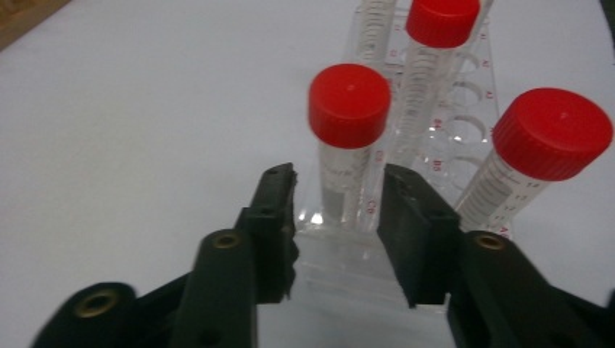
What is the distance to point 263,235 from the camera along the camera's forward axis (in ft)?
0.25

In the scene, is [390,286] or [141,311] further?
[390,286]

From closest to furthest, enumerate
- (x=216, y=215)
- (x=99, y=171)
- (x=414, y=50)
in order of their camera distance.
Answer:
(x=414, y=50), (x=216, y=215), (x=99, y=171)

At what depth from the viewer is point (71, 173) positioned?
22.7 centimetres

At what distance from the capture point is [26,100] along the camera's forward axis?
27.0 cm

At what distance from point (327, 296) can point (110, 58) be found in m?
0.29

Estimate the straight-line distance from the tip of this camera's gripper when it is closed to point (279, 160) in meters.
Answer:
0.12

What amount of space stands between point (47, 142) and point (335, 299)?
248 mm

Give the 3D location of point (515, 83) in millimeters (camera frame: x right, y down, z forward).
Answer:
(171, -75, 255)

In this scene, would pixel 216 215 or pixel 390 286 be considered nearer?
pixel 390 286

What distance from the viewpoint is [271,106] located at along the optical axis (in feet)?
0.83

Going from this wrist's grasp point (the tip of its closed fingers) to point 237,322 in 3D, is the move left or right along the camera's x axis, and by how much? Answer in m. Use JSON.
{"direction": "left", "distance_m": 0.020}

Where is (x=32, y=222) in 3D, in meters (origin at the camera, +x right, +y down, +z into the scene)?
(-0.181, 0.032, 0.206)

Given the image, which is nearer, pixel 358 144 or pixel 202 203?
pixel 358 144

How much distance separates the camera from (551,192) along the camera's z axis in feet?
0.66

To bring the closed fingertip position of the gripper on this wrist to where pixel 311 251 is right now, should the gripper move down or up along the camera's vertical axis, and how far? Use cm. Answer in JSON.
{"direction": "down", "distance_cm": 3.7}

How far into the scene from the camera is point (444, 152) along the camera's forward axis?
13.6cm

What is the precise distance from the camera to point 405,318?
166 mm

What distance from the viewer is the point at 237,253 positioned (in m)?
0.07

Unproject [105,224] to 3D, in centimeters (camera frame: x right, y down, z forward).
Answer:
(-13.1, 3.2, 20.4)

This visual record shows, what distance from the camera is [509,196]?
0.09m

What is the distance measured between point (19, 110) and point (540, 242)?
15.79 inches

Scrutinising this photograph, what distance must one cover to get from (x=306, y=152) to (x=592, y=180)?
0.19 m

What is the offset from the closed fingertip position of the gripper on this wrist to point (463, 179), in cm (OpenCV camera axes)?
(5.5, -0.7, 1.6)

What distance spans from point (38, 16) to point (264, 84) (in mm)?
271

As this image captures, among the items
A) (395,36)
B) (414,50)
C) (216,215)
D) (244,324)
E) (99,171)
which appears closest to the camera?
(244,324)

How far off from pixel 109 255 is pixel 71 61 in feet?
0.71
